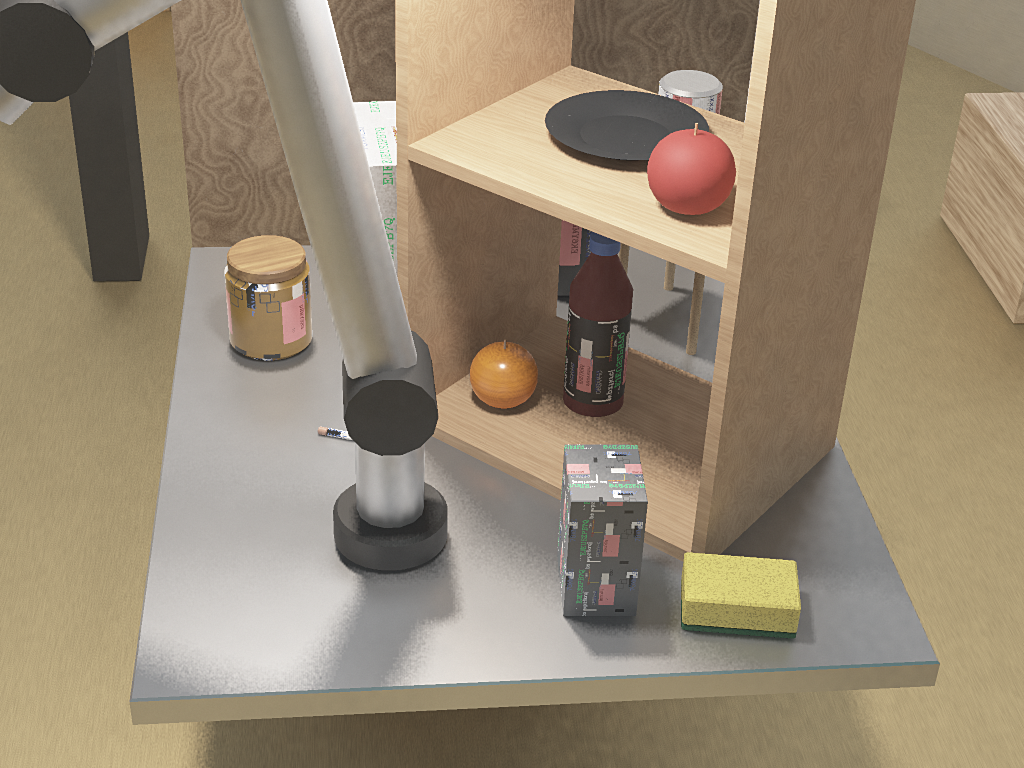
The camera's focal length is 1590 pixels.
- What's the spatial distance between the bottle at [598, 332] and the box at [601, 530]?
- roughly 0.28 m
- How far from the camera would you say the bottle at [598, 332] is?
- roughly 1.55 m
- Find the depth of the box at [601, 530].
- roughly 1.33 m
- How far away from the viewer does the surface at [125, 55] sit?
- roughly 2.86 m
